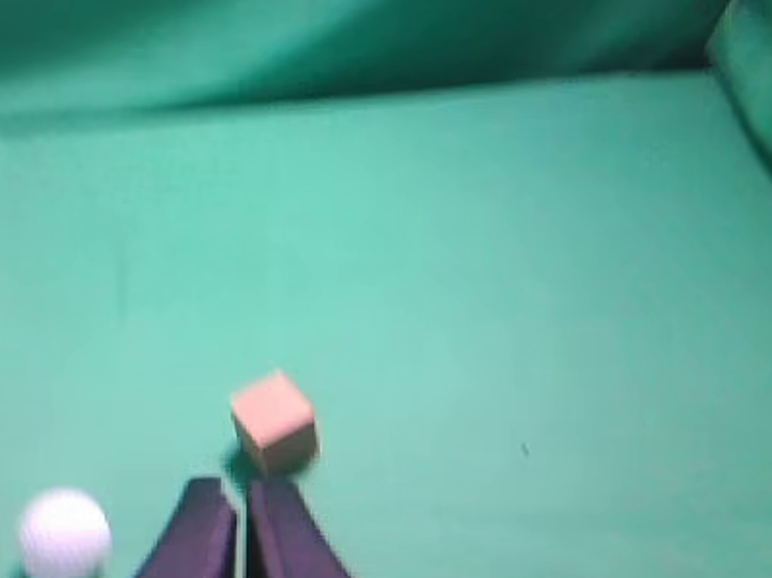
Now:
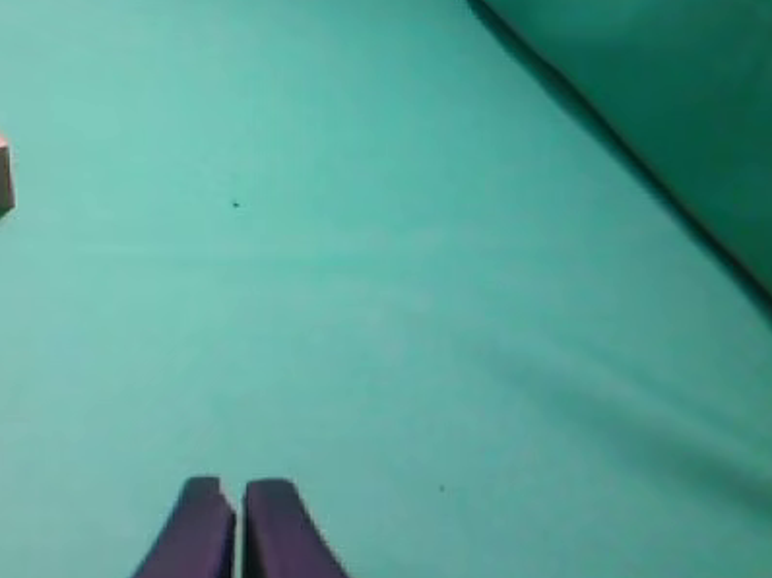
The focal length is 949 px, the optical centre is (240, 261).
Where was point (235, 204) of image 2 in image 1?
[519, 449]
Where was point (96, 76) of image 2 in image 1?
[378, 282]
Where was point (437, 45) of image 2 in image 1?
[718, 217]
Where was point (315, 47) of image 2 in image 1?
[587, 229]
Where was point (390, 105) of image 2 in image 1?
[669, 309]
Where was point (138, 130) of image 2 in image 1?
[422, 353]
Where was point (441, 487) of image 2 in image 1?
out of view
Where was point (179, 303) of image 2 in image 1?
[476, 576]
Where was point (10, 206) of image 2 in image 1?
[320, 453]
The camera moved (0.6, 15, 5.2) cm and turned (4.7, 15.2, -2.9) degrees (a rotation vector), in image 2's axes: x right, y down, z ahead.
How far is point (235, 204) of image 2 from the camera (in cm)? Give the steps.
Same point in image 1: (519, 449)
Lens distortion: small
Without the rotation = (519, 449) rotated by (-4.7, -15.2, 2.9) degrees = (251, 530)
Disparity in y = 530 − 204 = 326 px
Pixels from centre = 530 − 261 = 269 px
Depth = (focal length × move down − pixels from centre × move ahead) ÷ disparity = (949 × 15 − 269 × 5.2) ÷ 326 = (14235 − 1398.8) ÷ 326 = 12836.2 ÷ 326 = 39.4 cm
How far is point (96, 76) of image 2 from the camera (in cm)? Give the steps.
Same point in image 1: (378, 282)
Lens distortion: small
Without the rotation = (378, 282) rotated by (-4.7, -15.2, 2.9) degrees = (121, 361)
Disparity in y = 361 − 76 = 285 px
Pixels from centre = 361 − 261 = 100 px
Depth = (focal length × move down − pixels from centre × move ahead) ÷ disparity = (949 × 15 − 100 × 5.2) ÷ 285 = (14235 − 520) ÷ 285 = 13715 ÷ 285 = 48.1 cm
